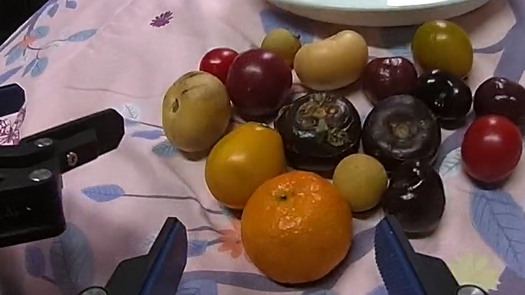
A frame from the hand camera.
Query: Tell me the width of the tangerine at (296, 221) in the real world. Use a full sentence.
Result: A grasp on the tangerine at (296, 221) requires a jaw opening of about 44 millimeters.
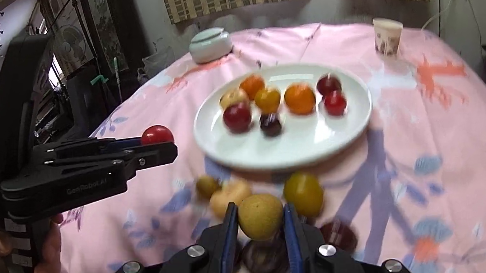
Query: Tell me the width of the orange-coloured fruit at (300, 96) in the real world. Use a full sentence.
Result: A grasp on the orange-coloured fruit at (300, 96) requires a jaw opening of about 45 millimeters.
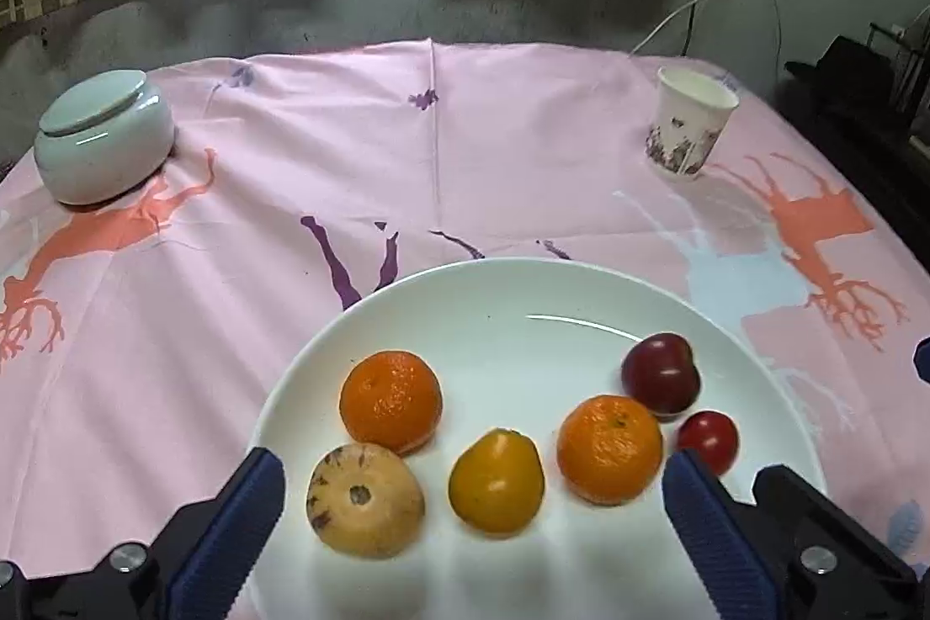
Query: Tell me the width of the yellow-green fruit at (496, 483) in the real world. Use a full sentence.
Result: A grasp on the yellow-green fruit at (496, 483) requires a jaw opening of about 36 millimeters.
